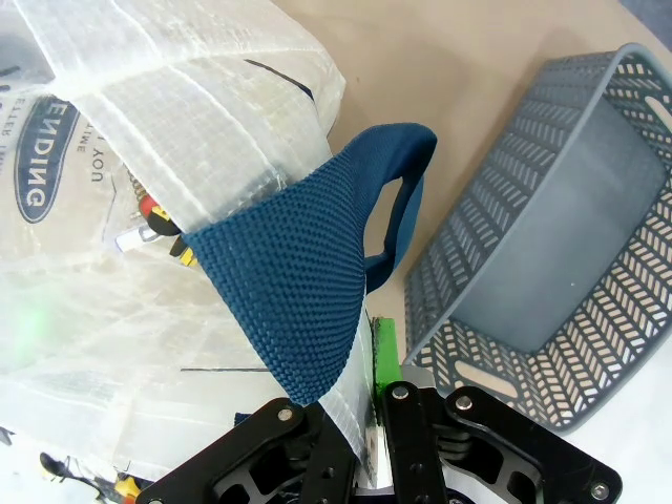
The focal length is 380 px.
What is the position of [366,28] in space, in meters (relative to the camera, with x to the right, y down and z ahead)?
(0.026, -0.195, 0.280)

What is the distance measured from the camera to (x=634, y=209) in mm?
311

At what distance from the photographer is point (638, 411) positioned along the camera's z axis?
0.41 meters

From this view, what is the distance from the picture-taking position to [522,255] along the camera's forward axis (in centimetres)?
34.7

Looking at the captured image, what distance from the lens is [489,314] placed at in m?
0.38

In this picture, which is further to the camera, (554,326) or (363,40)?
(554,326)

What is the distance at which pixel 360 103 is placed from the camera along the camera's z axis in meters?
0.31

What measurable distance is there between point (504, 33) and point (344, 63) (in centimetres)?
14.9

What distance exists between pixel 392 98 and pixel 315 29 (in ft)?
0.29

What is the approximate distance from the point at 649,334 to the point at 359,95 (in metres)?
0.34

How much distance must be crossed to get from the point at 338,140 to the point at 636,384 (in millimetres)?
520

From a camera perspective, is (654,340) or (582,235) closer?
(654,340)

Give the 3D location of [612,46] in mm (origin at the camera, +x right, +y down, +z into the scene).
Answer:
(276, -213, 263)

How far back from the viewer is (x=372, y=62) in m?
0.29

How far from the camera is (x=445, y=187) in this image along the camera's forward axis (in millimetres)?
340

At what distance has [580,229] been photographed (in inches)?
13.03

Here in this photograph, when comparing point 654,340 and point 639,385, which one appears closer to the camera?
point 654,340

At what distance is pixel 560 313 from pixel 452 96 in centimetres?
26.2

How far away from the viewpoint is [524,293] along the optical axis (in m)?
0.36

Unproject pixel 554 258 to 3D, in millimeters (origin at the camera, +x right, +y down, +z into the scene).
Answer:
(225, -1, 347)

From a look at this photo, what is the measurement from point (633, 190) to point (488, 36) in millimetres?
215
